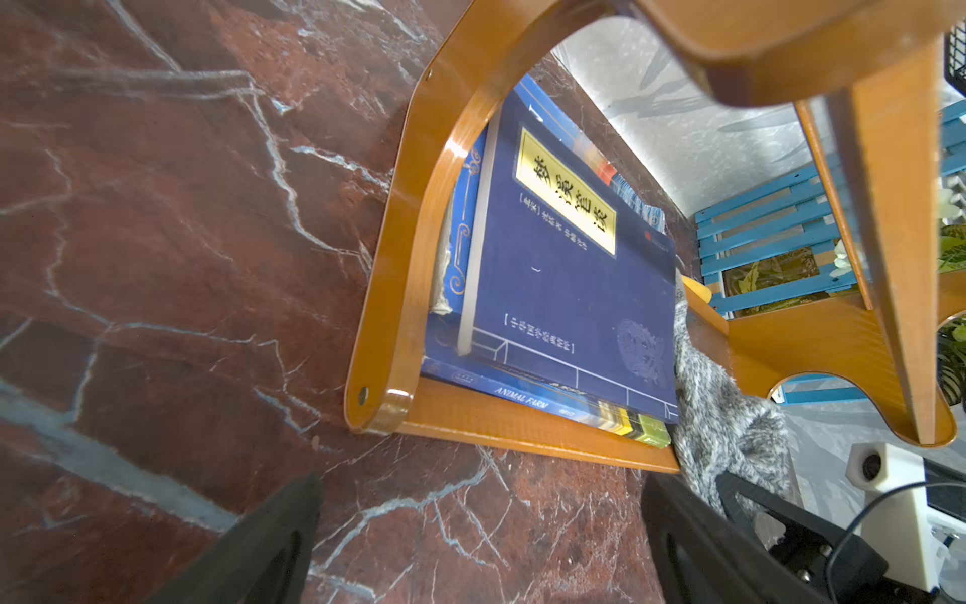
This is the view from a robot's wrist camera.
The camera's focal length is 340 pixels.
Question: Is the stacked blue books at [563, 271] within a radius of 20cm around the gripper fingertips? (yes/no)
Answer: Yes.

